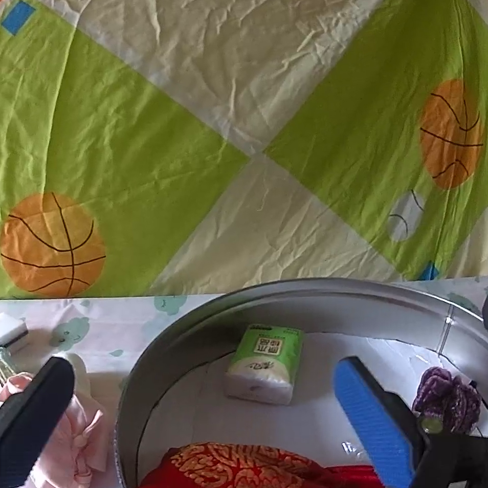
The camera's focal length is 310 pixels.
**Is it true that the purple scrunchie is closer to the camera than the white sponge block at pixel (3, 332)?**
Yes.

**Gust hitting the white sponge block at pixel (3, 332) on its centre-facing side: would it move left or right in the photo?**
Left.

**Would the centre of the photo get closer to the purple scrunchie if the purple scrunchie were nudged slightly leftward?**
Yes.

**To set a sponge in the same half of the image as the part of the round metal tin at pixel (131, 412), should the robot put it in the left or right half?**
Left.

**Does nudging the white sponge block at pixel (3, 332) on its left side, as the camera sees it, move it closer or farther, relative to the green tissue pack?**
Closer.

**Placing a thin print of this photo face down on a lightbox and looking down through the paper, which side would the purple scrunchie appear on: left or right?**
Left.

